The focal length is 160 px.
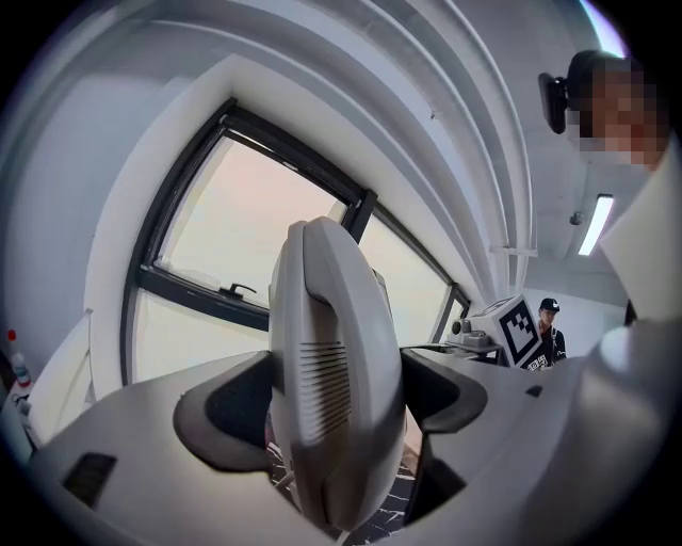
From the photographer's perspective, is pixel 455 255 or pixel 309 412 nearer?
pixel 309 412

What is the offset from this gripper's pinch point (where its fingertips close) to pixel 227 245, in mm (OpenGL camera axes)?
(-469, 182, -491)

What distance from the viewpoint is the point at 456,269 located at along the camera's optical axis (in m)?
1.12

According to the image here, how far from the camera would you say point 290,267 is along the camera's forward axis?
102 mm

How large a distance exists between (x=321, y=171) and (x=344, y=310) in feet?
2.51

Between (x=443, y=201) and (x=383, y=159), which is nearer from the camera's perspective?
(x=383, y=159)

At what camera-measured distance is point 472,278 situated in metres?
1.12

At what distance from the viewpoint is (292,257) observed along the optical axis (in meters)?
0.10

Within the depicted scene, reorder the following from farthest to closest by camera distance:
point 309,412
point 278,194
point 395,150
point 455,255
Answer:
point 455,255
point 278,194
point 395,150
point 309,412

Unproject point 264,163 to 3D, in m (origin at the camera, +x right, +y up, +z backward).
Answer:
(-0.319, 0.503, -0.598)

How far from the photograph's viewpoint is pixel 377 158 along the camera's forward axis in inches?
21.13

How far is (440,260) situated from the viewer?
113.4 cm

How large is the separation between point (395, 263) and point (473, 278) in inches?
31.87

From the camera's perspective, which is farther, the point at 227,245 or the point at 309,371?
the point at 227,245

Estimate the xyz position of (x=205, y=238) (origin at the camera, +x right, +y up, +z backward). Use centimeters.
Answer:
(-54.5, 15.7, -55.1)

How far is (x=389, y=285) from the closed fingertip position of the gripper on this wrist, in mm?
959

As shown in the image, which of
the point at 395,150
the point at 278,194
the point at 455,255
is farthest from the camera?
the point at 455,255

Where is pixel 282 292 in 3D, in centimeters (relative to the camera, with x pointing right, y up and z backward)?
(-3.4, -1.1, -10.0)

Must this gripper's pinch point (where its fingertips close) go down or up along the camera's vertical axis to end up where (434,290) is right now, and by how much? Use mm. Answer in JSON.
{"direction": "down", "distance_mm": 77}

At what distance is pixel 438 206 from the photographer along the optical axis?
2.352ft

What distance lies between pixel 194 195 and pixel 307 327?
78.5 cm

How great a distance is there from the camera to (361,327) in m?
0.08

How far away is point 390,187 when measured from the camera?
0.67 m

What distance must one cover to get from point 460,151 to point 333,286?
0.82m

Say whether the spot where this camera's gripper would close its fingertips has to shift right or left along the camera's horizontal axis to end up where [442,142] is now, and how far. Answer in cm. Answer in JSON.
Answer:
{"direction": "right", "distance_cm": 43.5}

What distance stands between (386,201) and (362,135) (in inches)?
15.03

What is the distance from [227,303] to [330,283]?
2.212 feet
